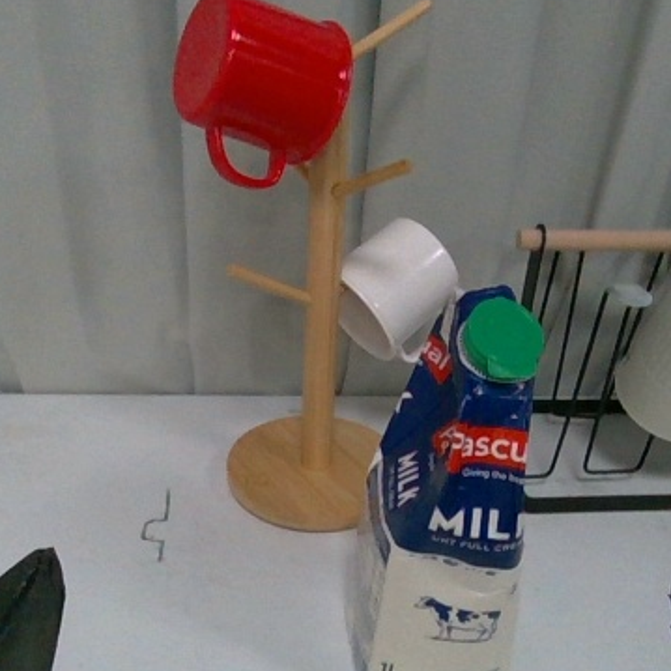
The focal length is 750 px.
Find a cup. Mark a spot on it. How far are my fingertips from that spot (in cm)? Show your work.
Where the fingertips would meet: at (351, 558), depth ≈ 10.2 cm
Cup: at (400, 277), depth ≈ 46.3 cm
Ahead = object depth - fingertip depth = 46.3 - 10.2 = 36.1 cm
Right of the fingertips ≈ 6.2 cm
Down from the fingertips ≈ -9.8 cm
Total distance = sqrt(ahead^2 + right^2 + down^2) = sqrt(36.1^2 + 6.2^2 + (-9.8)^2) = 37.9 cm
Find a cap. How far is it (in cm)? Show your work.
Location: (503, 337)
Edge pixels: (462, 339), (542, 339)
Span in pixels = 542 - 462 = 80 px
True span ≈ 3.0 cm
Depth = focal length * true span / span in pixels = 750 * 3.0 / 80 = 28.1 cm
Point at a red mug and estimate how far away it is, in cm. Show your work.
Location: (262, 71)
Edge pixels: (228, 179), (283, 10)
Span in pixels = sqrt((283 - 228)^2 + (179 - 10)^2) = 178 px
True span ≈ 8.2 cm
Depth = focal length * true span / span in pixels = 750 * 8.2 / 178 = 34.6 cm
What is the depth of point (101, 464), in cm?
54.9
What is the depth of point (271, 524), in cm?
49.6
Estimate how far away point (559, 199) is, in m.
0.536
